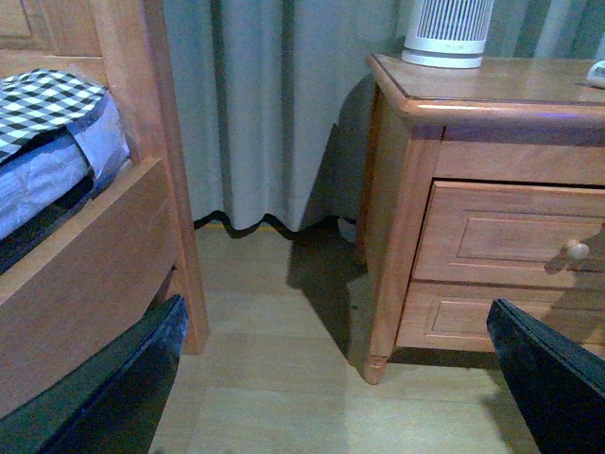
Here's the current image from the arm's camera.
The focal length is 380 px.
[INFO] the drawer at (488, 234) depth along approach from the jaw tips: 13.0 in
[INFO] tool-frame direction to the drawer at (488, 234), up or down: Down
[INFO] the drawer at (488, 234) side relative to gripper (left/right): Right
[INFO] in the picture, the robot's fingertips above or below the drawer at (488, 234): Below
